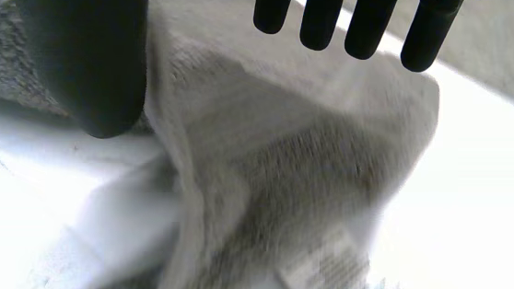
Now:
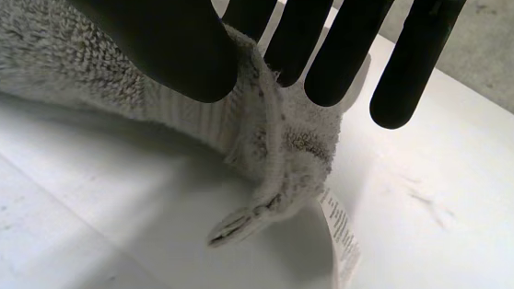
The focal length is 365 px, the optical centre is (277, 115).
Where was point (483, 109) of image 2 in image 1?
out of view
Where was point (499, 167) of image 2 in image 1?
out of view
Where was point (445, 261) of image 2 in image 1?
out of view
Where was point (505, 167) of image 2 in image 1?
out of view
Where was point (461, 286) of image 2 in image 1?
out of view
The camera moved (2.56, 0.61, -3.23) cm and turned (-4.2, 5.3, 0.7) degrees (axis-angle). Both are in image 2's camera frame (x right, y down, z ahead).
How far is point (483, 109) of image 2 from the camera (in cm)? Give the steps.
In image 1: out of view, so can't triangulate
Estimated depth ≈ 50.5 cm
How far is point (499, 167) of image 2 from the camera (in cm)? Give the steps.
In image 1: out of view, so can't triangulate
Estimated depth ≈ 35.6 cm
